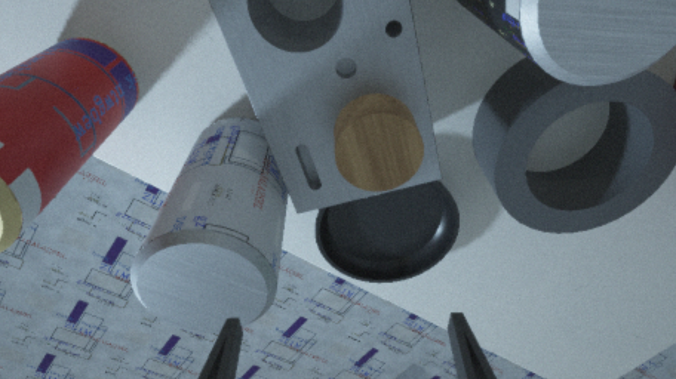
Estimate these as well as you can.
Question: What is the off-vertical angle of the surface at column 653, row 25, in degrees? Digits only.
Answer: 90

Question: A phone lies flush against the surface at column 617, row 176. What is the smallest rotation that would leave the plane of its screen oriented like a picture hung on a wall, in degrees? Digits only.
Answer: 0

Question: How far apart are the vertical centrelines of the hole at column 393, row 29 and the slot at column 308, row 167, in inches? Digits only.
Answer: 3

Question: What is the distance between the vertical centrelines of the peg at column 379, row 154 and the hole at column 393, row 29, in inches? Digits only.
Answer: 2

